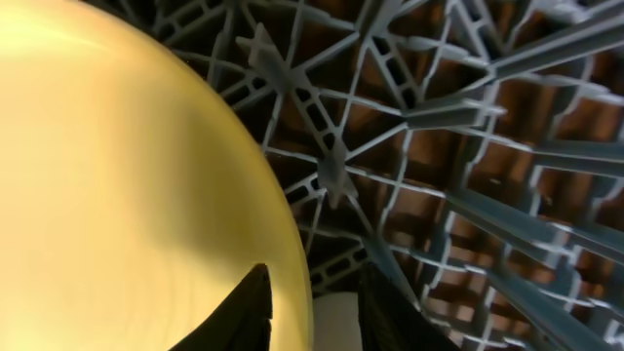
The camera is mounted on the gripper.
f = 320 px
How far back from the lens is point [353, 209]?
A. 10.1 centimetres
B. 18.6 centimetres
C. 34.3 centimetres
B
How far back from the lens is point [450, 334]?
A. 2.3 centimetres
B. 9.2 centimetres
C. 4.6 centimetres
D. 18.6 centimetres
D
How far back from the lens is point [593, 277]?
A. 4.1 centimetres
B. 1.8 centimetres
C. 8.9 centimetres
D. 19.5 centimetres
D
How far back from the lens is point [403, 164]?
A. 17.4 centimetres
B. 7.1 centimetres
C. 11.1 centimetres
A
